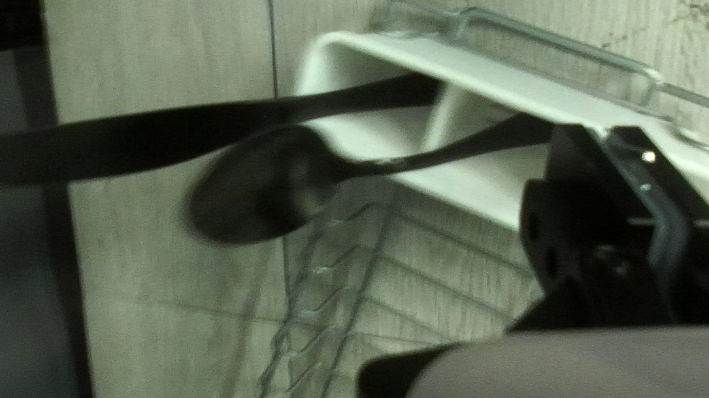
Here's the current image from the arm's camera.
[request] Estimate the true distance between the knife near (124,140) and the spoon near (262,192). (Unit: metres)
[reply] Close to 0.044 metres.
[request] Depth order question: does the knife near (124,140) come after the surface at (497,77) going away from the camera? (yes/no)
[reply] No.
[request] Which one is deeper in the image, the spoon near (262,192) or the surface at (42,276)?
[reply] Farther: the surface at (42,276)
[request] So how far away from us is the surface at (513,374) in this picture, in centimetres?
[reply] The depth is 7.8 centimetres.
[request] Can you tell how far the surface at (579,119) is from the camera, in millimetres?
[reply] 248 millimetres.
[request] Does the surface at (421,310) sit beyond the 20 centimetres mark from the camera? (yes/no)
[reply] Yes.
